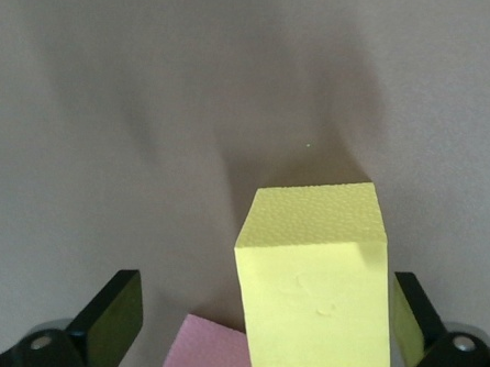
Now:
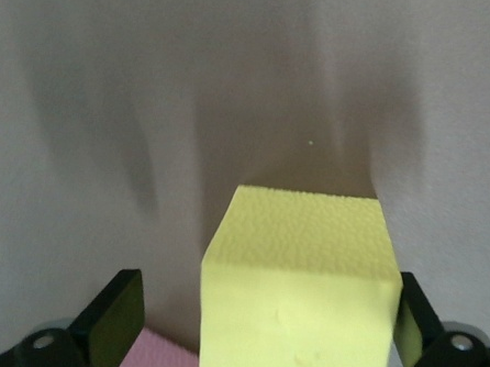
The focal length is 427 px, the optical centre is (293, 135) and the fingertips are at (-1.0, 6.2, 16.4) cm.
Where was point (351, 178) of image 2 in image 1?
[347, 168]
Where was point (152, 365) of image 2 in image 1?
[212, 345]
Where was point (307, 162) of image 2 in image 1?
[308, 161]
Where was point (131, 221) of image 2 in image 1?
[175, 231]
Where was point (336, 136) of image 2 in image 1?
[328, 136]
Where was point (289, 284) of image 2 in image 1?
[302, 255]
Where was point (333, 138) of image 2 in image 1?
[326, 139]
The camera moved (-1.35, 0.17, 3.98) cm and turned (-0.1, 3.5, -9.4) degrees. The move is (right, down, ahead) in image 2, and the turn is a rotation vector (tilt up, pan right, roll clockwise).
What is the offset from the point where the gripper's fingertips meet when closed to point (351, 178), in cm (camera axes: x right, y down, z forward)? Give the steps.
Same point in image 1: (347, 168)
Lens distortion: small
Corrected for the turn = (347, 168) rotated by (0.1, -3.5, 9.4) degrees = (315, 173)
Disparity in x = 315 - 351 = -36 px
Pixels from centre = 315 - 293 = 22 px
Depth = (focal length * move right - pixels from centre * move ahead) / disparity = (427 * (-1.35) - 22 * 3.98) / (-36) = (-576.45 - 87.56) / (-36) = -664.01 / (-36) = 18.4 cm
Right of the camera = (x - centre x) * depth / focal length = (351 - 293) * 18.4 / 427 = 2.5 cm
Down from the camera = (y - centre y) * depth / focal length = (178 - 135) * 18.4 / 427 = 1.9 cm
Offset = (right, down, depth) - fingertips = (2.5, 1.9, 18.4) - (-1.0, 6.2, 16.4) = (3.5, -4.3, 2.0) cm
Would the fingertips close on that exact spot? no
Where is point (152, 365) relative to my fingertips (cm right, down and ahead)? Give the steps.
Same point in image 1: (212, 345)
Lens distortion: small
Corrected for the turn = (212, 345) rotated by (0.1, -3.5, 9.4) degrees = (151, 329)
Disparity in y = 329 - 365 = -36 px
Pixels from centre = 329 - 135 = 194 px
Depth = (focal length * move down - pixels from centre * move ahead) / disparity = (427 * 0.17 - 194 * 3.98) / (-36) = (72.59 - 772.12) / (-36) = -699.53 / (-36) = 19.4 cm
Right of the camera ≈ -6.5 cm
Down from the camera ≈ 10.6 cm
Offset = (right, down, depth) - fingertips = (-6.5, 10.6, 19.4) - (-1.0, 6.2, 16.4) = (-5.5, 4.4, 3.0) cm
Would the fingertips close on that exact spot? no
